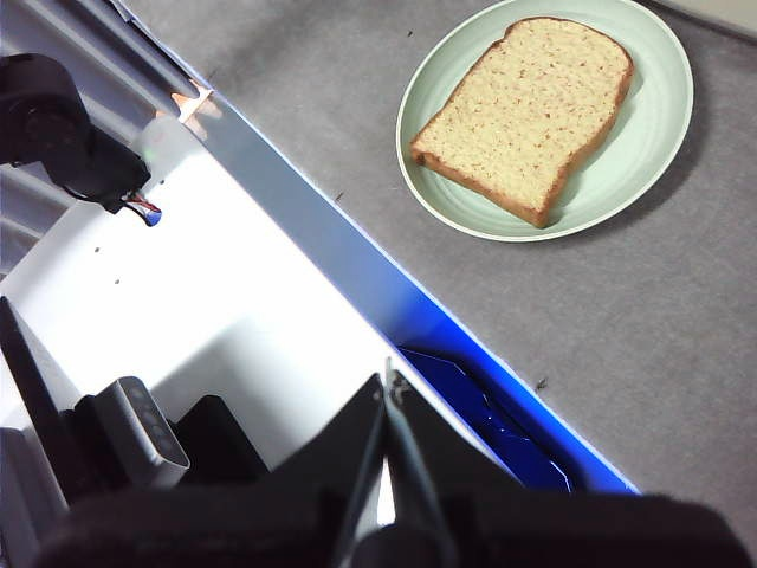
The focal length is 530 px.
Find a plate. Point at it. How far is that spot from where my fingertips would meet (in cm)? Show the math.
Where the fingertips would meet: pixel (387, 385), depth ≈ 13.4 cm
Plate: pixel (662, 131), depth ≈ 35.0 cm
Ahead = object depth - fingertip depth = 35.0 - 13.4 = 21.6 cm
Right of the fingertips ≈ 17.9 cm
Down from the fingertips ≈ -12.4 cm
Distance = √(ahead² + right² + down²) = √(21.6² + 17.9² + (-12.4)²) = 30.7 cm
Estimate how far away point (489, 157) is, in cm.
37.1
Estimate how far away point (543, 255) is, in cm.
36.0
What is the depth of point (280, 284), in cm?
42.9
